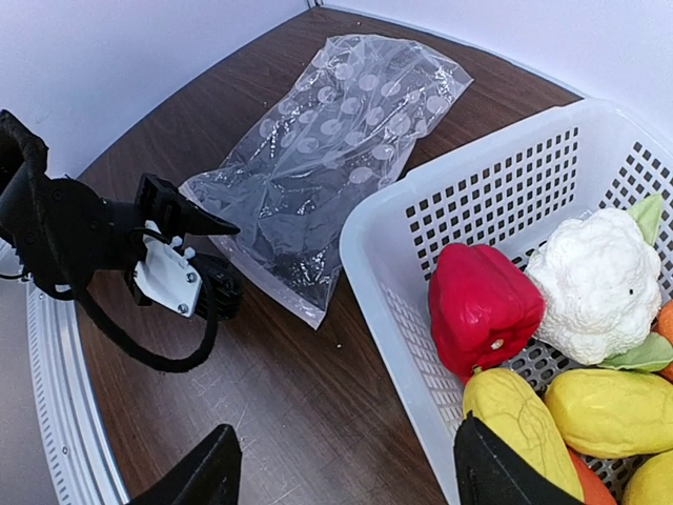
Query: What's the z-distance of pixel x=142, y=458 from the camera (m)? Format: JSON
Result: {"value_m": 0.277}
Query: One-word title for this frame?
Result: Vegetables
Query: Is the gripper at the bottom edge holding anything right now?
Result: No, there's nothing between its fingers.
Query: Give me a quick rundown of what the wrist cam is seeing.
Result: A white perforated basket on the right holds what look like toy vegetables, including a red pepper, a cauliflower and some yellow pieces. A clear plastic bag with white dots lies flat on the dark wood-look surface beside it. A black robot arm with a cable reaches in from the left, and black gripper fingers show at the bottom edge.
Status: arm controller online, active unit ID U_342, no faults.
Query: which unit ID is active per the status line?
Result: U_342
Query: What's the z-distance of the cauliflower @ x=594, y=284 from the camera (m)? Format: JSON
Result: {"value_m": 0.186}
